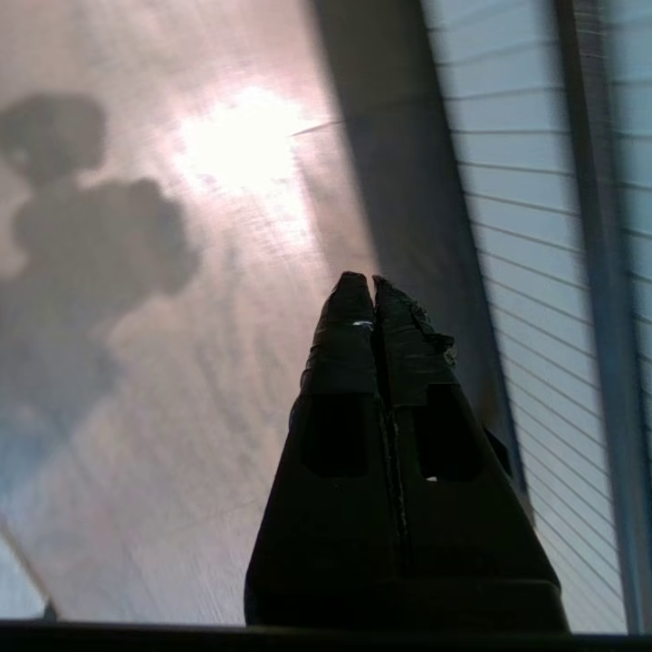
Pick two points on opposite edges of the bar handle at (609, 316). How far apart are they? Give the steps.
Actual size ≈ 2.1 cm
Endpoints: (591, 319), (636, 313)
Size in the image = √((636 − 591)² + (319 − 313)²) = 45 px
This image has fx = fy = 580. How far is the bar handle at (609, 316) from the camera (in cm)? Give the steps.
Depth = focal length × actual size ÷ size in the image = 580 × 2.1 ÷ 45 = 27.1 cm
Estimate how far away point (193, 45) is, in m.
0.438
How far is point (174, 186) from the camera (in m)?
0.465
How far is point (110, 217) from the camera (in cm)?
46.0
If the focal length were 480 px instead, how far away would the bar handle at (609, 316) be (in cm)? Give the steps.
Depth = focal length × actual size ÷ size in the image = 480 × 2.1 ÷ 45 = 22.4 cm
